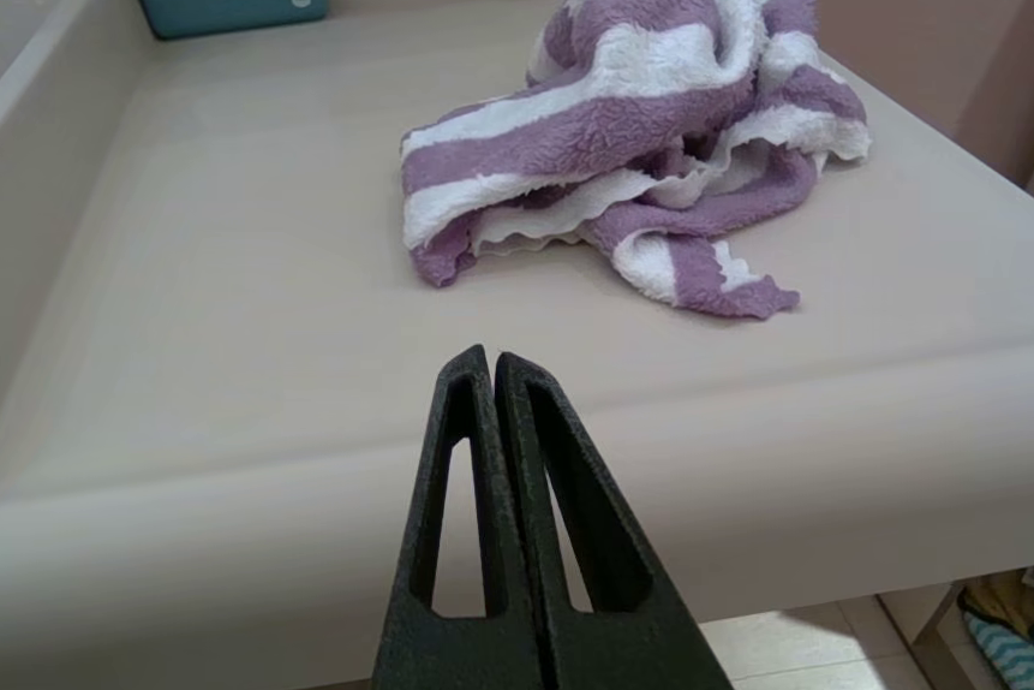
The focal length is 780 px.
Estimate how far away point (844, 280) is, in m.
0.261
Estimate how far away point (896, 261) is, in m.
0.266
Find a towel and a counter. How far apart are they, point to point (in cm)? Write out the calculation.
Towel: at (631, 128), depth ≈ 25.8 cm
Counter: at (247, 271), depth ≈ 28.8 cm
Offset in the image plane ≈ 14.2 cm
Depth offset = 28.8 - 25.8 = 3.0 cm
Distance = √(offset in the image plane² + depth offset²) = √(14.2² + 3.0²) = 14.5 cm
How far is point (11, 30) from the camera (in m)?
0.393
